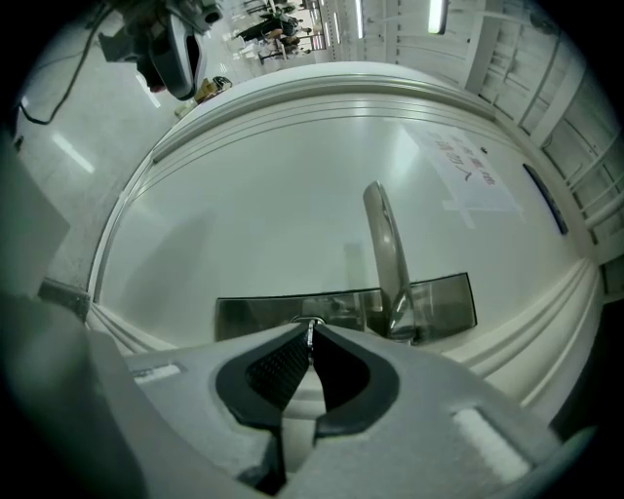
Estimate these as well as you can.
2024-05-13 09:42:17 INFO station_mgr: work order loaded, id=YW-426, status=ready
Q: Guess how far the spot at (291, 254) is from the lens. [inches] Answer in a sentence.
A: That's 7.1 in.
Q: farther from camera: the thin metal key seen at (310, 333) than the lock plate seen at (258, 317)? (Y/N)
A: N
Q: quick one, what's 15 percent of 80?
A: 15 percent of 80 is 12.
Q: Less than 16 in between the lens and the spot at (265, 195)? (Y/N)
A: Y
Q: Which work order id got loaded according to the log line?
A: The loaded work order id is YW-426.
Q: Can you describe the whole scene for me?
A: A gripper with black ridged fingertips is holding a small metal piece, probably a key, up to a dark metal plate with a lever handle on a pale door. A paper sheet with reddish writing is taped to the door. Behind it is a bright indoor space with ceiling lights, a pale floor and some other equipment.
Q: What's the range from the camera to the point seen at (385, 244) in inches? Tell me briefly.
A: 4.1 in, roughly.
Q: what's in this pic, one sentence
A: A fisheye wrist view of a gripper holding a small metal piece at the lock plate of a pale door with a lever handle.
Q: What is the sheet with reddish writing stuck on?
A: On the pale door
